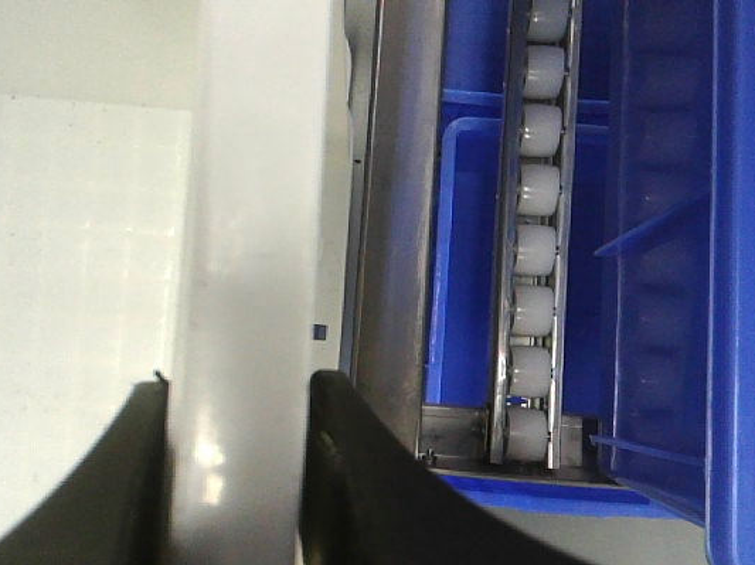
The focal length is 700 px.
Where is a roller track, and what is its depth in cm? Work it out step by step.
Pixel: (534, 255)
Endpoints: (499, 231), (569, 234)
Span in the image = √((569 - 499)² + (234 - 231)²) = 70 px
Actual span ≈ 3.9 cm
Depth = focal length × actual span / span in the image = 700 × 3.9 / 70 = 39.0 cm
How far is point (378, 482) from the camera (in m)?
0.085
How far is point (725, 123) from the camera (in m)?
0.222
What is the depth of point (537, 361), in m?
0.399
